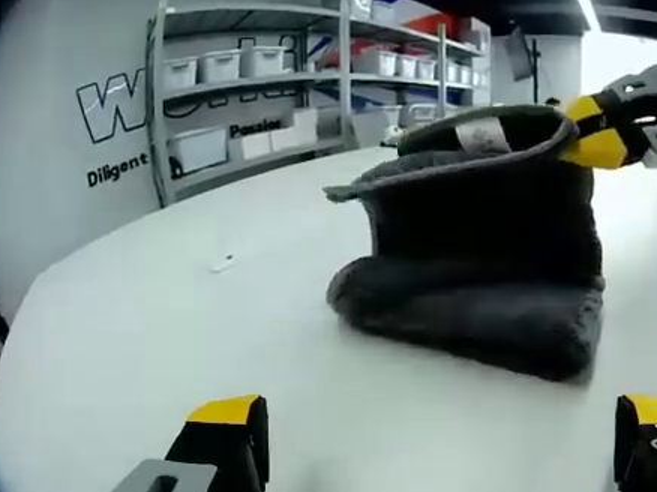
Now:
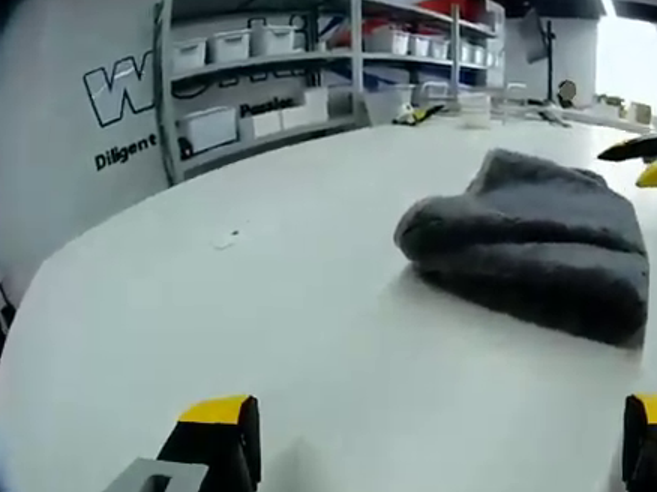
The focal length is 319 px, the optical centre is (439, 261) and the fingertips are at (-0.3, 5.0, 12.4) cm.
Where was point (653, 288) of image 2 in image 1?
[609, 313]
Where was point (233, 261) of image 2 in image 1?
[226, 282]
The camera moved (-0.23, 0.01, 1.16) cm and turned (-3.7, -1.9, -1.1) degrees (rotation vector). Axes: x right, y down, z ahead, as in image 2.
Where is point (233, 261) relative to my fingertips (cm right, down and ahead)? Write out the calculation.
In image 1: (226, 282)
Lens distortion: too large to triangulate
Estimated depth ≈ 27.8 cm
Right of the camera ≈ -21.2 cm
Down from the camera ≈ 0.0 cm
From the fingertips = (right, down, depth) - fingertips = (-21.2, 0.0, 27.8) - (-0.3, 5.0, 12.4) = (-20.9, -5.0, 15.4) cm
Between the fingers? no
